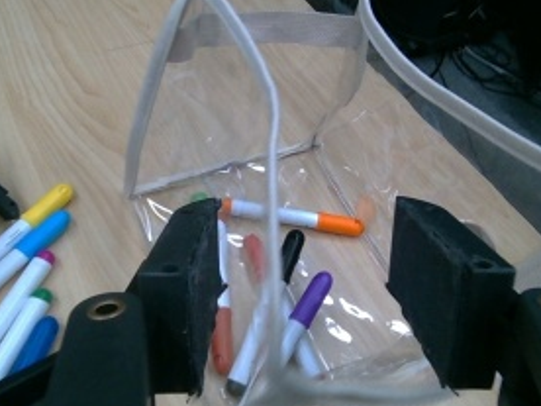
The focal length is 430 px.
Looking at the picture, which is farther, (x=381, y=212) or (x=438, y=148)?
(x=438, y=148)

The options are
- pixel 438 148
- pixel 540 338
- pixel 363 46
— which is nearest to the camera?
pixel 540 338

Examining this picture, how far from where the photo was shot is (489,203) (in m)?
0.47

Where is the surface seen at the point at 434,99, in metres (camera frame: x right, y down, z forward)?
(0.086, -0.055, 0.222)

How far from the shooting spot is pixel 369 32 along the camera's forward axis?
254 mm

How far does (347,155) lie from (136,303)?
1.366ft

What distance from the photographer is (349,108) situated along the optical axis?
51.0 centimetres

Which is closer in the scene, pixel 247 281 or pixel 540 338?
pixel 540 338

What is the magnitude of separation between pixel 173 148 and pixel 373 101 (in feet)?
0.84

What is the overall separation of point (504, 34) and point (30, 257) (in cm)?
217.6

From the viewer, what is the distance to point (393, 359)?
0.34m

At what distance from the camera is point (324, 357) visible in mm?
336

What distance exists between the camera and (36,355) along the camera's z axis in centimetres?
28.6

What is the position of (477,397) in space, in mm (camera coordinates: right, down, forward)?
(166, 156, 341)

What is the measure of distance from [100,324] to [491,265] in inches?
2.52

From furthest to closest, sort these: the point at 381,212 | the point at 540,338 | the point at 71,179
the point at 381,212 > the point at 71,179 > the point at 540,338

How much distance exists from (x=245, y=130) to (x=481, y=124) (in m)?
0.28

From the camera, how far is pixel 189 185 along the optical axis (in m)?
0.40

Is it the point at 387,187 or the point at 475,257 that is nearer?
the point at 475,257

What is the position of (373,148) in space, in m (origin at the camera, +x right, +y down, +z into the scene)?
(0.116, -0.062, 0.479)

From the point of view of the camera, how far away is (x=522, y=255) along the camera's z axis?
17.07 inches

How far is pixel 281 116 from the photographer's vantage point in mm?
479
